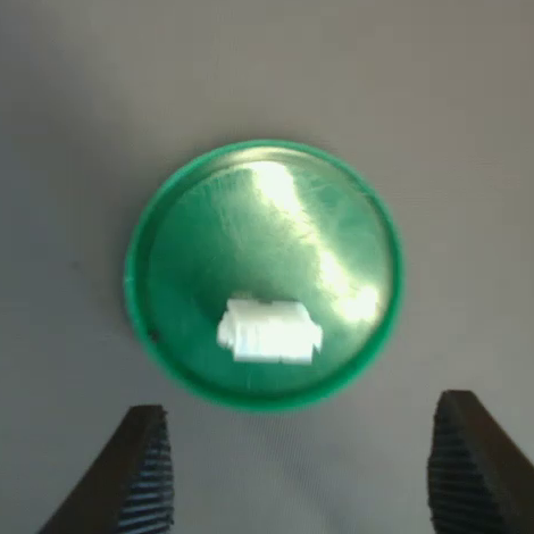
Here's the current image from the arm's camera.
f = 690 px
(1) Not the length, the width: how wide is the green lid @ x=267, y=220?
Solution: ~83 millimetres
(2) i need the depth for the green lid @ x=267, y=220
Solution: ~210 millimetres
